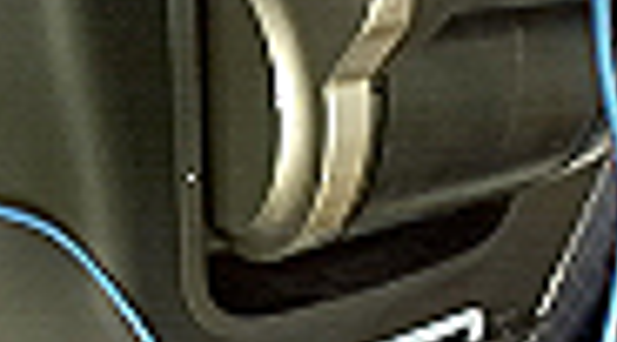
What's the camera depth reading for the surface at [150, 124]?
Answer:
About 22.0 cm.
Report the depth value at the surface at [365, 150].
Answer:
About 19.6 cm.
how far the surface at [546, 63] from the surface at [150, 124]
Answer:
About 14.2 cm.
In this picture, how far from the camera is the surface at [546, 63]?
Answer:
About 23.3 cm.
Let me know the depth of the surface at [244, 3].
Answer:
About 19.5 cm.
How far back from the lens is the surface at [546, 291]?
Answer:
About 43.3 cm.
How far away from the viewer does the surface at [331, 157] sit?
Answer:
About 19.0 cm.
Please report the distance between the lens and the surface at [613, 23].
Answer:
About 25.0 cm.
